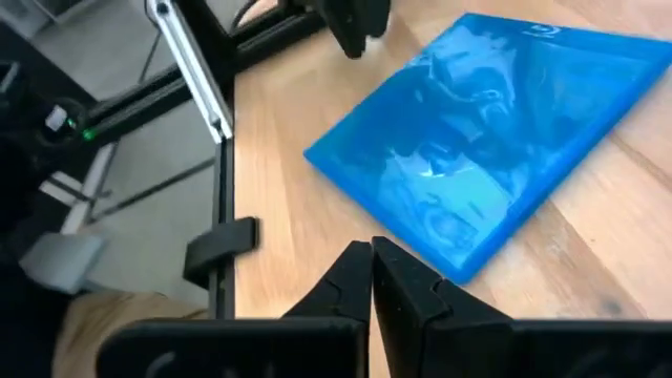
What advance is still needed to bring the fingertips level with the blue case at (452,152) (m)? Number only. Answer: 0.091
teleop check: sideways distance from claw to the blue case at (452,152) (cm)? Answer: right 5.4
